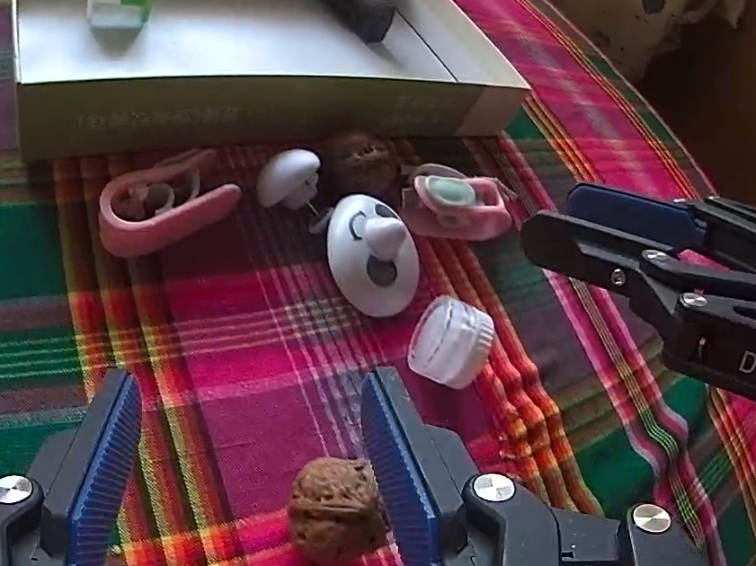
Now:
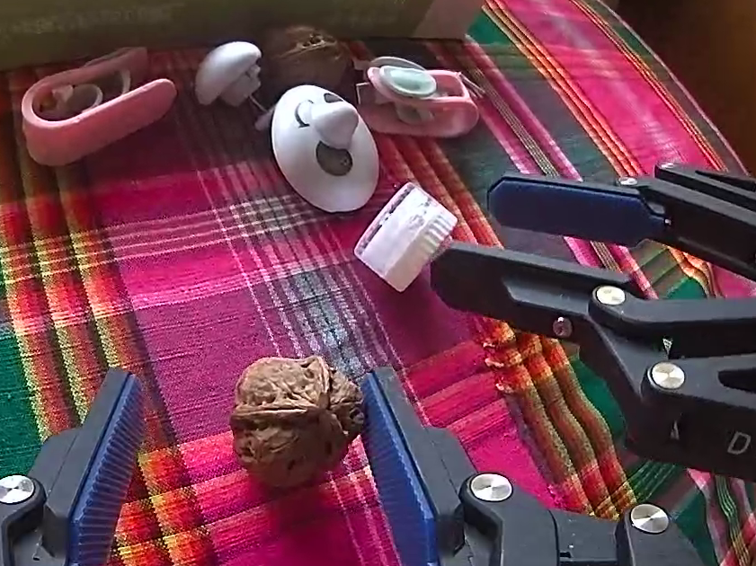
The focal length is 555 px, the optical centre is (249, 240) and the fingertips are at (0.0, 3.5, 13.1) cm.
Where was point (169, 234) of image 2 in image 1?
[231, 332]
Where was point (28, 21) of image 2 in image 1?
[104, 114]
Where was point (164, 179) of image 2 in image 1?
[228, 279]
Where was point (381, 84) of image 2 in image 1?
[425, 194]
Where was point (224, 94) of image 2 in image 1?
[284, 200]
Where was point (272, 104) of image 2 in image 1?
[328, 211]
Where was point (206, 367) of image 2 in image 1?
[261, 455]
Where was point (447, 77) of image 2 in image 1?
[484, 185]
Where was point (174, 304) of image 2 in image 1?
[235, 397]
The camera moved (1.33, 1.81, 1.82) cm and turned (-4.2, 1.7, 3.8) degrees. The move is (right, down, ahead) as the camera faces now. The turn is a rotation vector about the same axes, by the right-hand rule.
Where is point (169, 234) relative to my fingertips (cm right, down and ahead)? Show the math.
Same point in image 1: (231, 332)
Lens distortion: small
Without the rotation = (231, 332) rotated by (4.2, -1.7, -3.8) degrees = (219, 292)
Shift in y = 292 − 234 = 58 px
Pixels from centre = 292 − 240 = 52 px
Depth = (focal length × move down − pixels from centre × move ahead) / shift = (555 × 1.81 − 52 × 1.82) / 58 = (1004.55 − 94.64) / 58 = 909.91 / 58 = 15.7 cm
Right of the camera = (x − centre x) × depth / focal length = (169 − 249) × 15.7 / 555 = -2.3 cm
Down from the camera = (y − centre y) × depth / focal length = (234 − 240) × 15.7 / 555 = -0.2 cm
Offset = (right, down, depth) − fingertips = (-2.3, -0.2, 15.7) − (0.0, 3.5, 13.1) = (-2.3, -3.7, 2.6) cm
If I closed now, would that point be between the fingertips? no
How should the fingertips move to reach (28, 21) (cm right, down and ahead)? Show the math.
Same point in image 1: (104, 114)
Lens distortion: too large to triangulate
Depth ≈ 15.8 cm
Right of the camera ≈ -7.1 cm
Down from the camera ≈ -7.0 cm
Offset = (right, down, depth) − fingertips = (-7.1, -7.0, 15.8) − (0.0, 3.5, 13.1) = (-7.1, -10.5, 2.7) cm
If I closed now, would that point be between the fingertips? no
